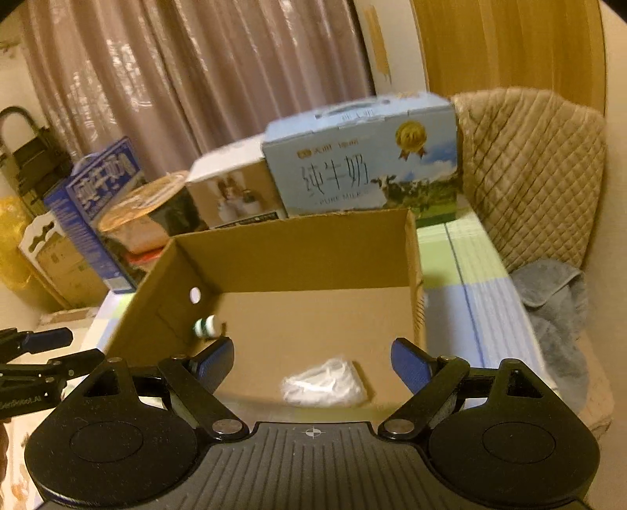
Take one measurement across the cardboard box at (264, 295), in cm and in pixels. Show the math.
Actual size ≈ 22.5 cm
Edge pixels: (261, 223), (269, 408)
Size in pixels = √((269 − 261)² + (408 − 223)²) = 185 px
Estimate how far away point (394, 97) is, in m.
0.394
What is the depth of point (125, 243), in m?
0.446
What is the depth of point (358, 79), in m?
1.090
